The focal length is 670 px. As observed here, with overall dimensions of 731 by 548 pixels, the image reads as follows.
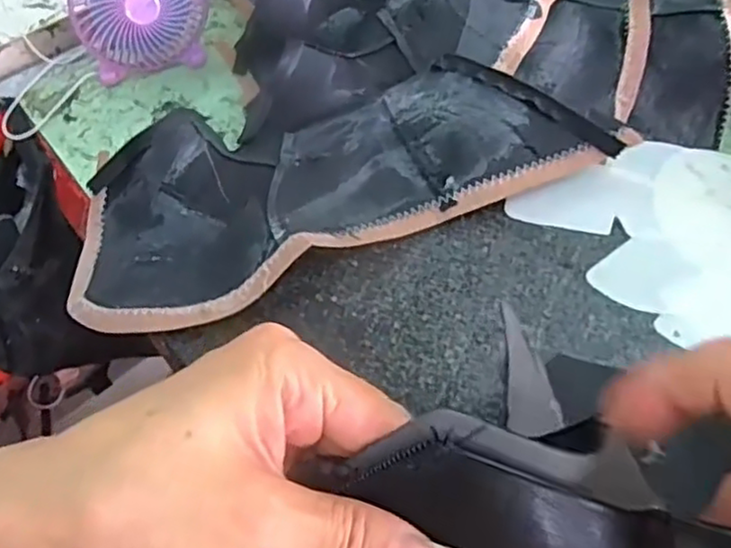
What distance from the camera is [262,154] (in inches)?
21.07

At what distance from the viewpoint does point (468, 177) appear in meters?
0.520

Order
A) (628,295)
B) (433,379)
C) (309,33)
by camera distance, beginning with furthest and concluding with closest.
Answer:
(309,33) > (628,295) > (433,379)

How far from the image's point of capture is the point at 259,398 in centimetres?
19.7

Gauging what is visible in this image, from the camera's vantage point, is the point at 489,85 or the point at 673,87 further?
the point at 673,87

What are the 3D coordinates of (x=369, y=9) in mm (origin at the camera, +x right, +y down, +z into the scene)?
(3, -241, 591)

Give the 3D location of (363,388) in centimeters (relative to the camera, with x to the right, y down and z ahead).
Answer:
(-0.3, 3.2, 20.9)

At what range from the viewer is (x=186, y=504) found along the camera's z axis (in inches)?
7.07

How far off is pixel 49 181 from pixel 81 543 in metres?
0.478

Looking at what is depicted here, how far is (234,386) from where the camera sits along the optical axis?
0.643ft

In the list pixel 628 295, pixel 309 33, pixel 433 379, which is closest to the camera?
pixel 433 379

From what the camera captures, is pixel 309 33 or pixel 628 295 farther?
pixel 309 33

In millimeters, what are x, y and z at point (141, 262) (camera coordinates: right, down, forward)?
(-170, -8, 489)

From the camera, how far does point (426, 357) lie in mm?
471

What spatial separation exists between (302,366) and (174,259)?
31.3 centimetres

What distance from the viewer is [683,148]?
0.599 m

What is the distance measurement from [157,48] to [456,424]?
54.3cm

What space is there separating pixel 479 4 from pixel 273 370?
455 millimetres

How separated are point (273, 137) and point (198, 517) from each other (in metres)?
0.405

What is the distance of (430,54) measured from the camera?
21.85 inches

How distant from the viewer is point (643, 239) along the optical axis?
0.532 meters

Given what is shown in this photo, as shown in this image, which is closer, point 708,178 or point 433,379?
point 433,379

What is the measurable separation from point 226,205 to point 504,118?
8.83 inches
